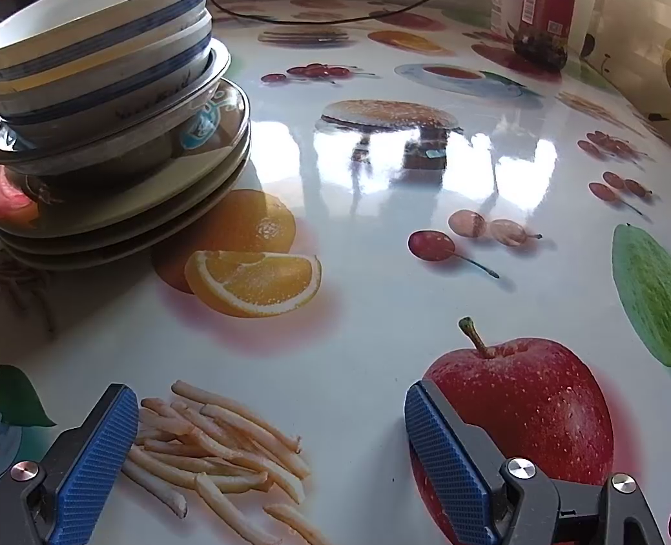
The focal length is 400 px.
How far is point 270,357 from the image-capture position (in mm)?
132

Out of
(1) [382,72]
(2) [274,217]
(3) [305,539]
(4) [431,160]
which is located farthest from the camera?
(1) [382,72]

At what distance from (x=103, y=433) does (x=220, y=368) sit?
0.174ft

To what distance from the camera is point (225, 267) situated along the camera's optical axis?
6.16 inches

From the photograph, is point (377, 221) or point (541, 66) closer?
point (377, 221)

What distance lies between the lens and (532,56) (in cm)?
35.0

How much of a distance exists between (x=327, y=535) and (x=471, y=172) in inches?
7.31

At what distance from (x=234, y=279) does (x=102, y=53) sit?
100mm

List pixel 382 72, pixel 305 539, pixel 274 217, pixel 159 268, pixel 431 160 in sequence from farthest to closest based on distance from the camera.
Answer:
pixel 382 72 > pixel 431 160 > pixel 274 217 > pixel 159 268 > pixel 305 539

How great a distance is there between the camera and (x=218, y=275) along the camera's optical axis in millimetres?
154

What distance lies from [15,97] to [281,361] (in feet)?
0.464

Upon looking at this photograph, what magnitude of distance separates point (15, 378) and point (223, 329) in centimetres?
9.1

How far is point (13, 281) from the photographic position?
0.481ft

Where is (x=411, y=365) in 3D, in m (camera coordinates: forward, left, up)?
(0.133, -0.027, -0.031)

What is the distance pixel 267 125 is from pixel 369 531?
0.217 metres

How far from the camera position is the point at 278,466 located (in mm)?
108

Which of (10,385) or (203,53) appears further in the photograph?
(203,53)

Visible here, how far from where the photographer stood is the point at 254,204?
0.595 feet

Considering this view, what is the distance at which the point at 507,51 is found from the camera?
0.373 meters

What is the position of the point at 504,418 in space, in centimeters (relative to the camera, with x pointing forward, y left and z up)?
(12.0, -5.9, -4.8)

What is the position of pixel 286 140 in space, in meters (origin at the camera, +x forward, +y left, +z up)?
(0.218, 0.026, 0.076)

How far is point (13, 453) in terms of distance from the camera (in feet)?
0.317
